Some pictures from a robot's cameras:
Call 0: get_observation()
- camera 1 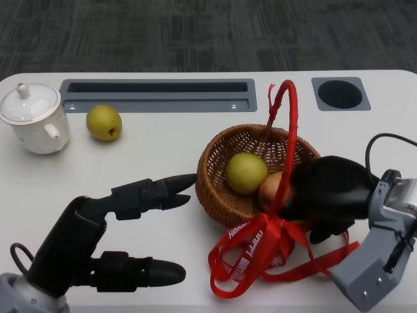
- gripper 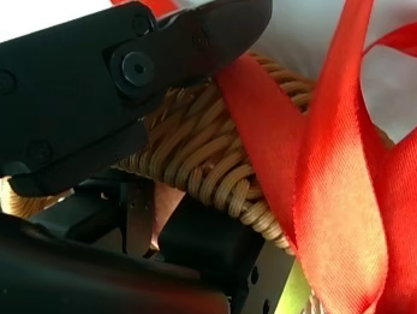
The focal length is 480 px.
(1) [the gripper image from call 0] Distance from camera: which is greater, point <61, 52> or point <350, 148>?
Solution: point <350, 148>
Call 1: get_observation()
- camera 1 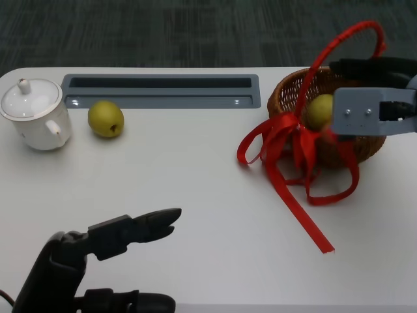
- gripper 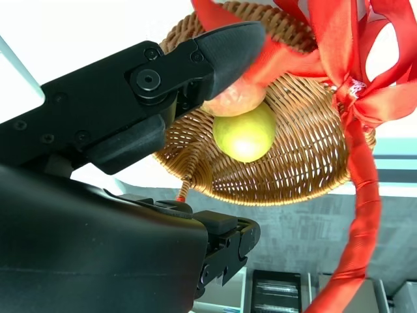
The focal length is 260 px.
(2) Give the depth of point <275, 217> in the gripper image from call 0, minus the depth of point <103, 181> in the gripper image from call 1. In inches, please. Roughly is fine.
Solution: -14 inches
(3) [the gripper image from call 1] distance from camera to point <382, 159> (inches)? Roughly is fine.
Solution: about 13 inches
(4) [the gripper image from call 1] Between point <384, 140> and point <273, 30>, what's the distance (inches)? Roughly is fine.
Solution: about 9 inches
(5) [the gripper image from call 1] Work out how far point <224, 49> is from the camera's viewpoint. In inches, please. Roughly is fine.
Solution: about 4 inches
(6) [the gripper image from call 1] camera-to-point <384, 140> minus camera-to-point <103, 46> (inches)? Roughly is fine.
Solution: about 2 inches
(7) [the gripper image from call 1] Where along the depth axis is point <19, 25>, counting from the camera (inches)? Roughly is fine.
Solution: about 10 inches
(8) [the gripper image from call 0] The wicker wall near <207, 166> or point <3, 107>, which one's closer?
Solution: point <3, 107>
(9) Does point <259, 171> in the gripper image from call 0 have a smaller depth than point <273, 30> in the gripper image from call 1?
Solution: yes
